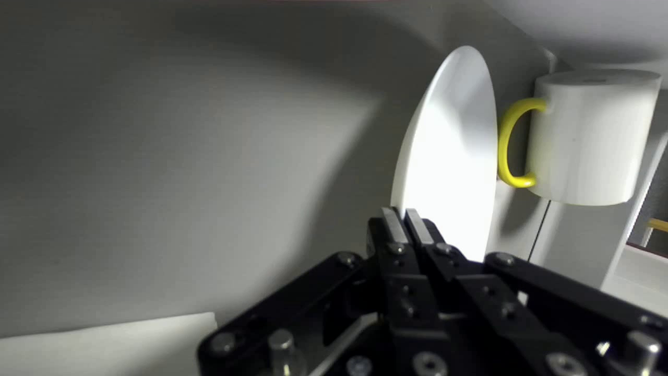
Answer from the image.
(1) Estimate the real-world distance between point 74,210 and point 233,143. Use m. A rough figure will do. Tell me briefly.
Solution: Close to 0.07 m.
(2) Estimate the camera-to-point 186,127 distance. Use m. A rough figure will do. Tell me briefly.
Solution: Depth: 0.16 m.
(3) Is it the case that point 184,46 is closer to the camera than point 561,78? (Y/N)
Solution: Y.
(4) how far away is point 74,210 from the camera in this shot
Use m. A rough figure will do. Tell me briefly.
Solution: Maybe 0.15 m.
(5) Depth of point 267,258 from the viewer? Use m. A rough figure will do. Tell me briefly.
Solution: Maybe 0.21 m.
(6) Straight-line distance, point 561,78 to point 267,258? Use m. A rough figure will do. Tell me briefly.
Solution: Close to 0.28 m.
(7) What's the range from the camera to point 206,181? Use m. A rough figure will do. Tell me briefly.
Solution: That's 0.18 m.
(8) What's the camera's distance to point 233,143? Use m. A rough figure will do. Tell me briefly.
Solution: I'd estimate 0.18 m.
